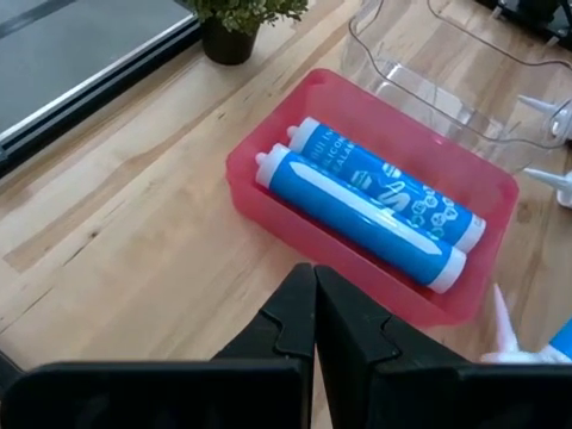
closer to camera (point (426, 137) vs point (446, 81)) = Point (426, 137).
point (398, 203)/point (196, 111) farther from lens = Point (196, 111).
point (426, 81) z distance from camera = 57.0 centimeters.
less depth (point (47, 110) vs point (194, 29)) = Point (47, 110).
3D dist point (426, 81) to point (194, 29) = 33.6 centimeters.
